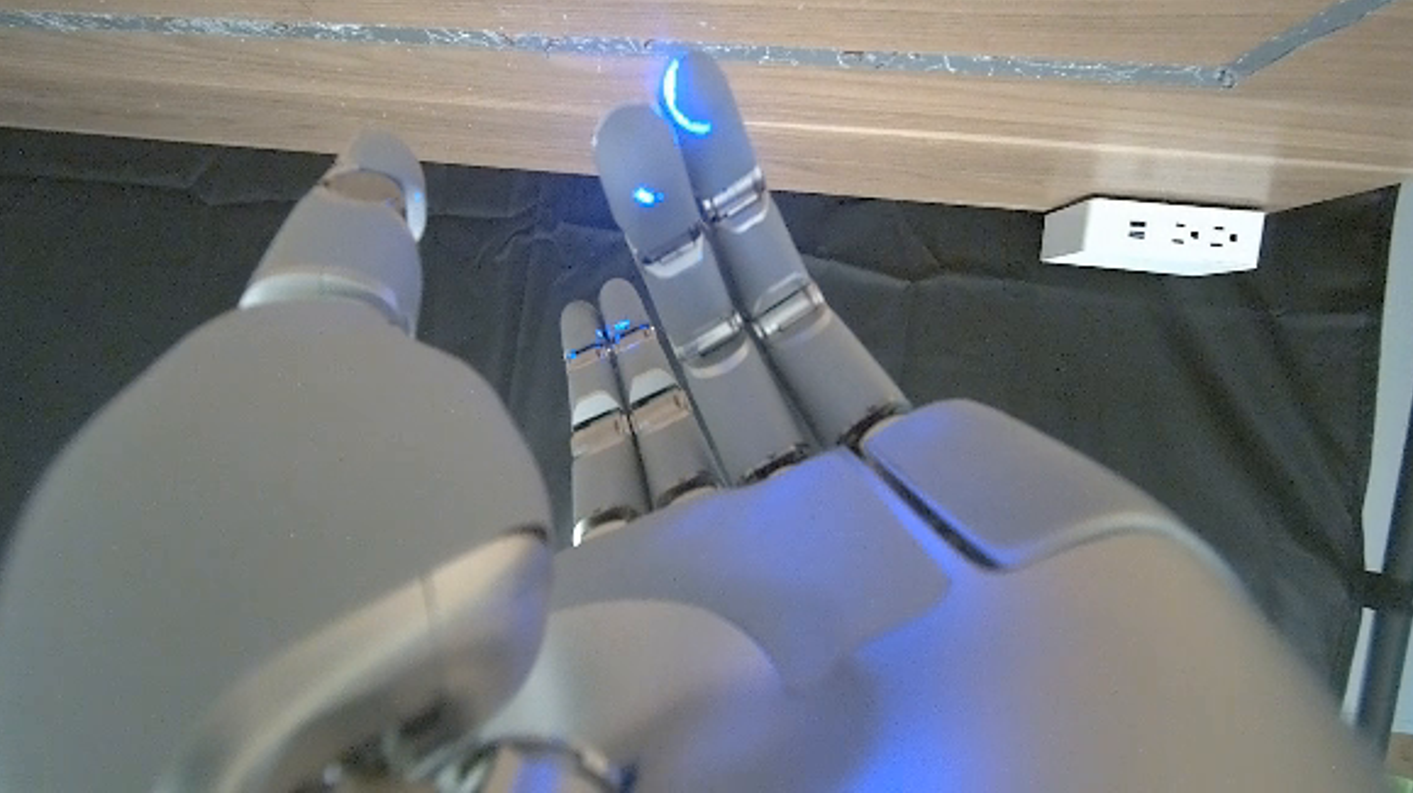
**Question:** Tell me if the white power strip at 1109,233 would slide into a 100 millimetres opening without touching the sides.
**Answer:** yes

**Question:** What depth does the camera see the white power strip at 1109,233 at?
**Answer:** 0.462 metres

